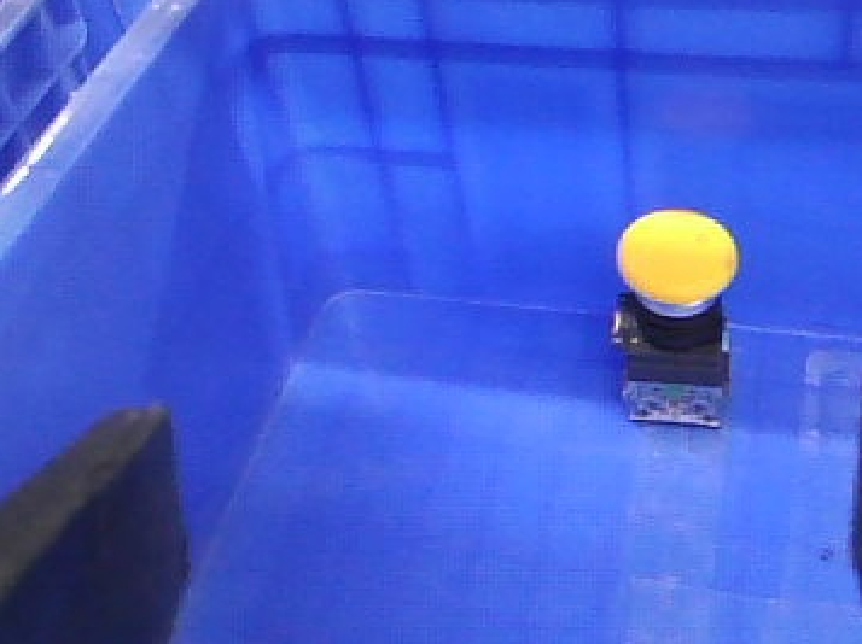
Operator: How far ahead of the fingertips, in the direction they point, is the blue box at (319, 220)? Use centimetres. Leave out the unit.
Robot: 30.5
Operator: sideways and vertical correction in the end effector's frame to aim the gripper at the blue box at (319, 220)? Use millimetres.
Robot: left 67 and down 105
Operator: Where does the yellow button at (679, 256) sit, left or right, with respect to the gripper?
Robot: right
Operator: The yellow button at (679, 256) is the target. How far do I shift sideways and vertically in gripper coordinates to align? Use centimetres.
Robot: right 5.5 and down 8.5
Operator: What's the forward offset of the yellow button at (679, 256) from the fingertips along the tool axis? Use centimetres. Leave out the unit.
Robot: 23.0
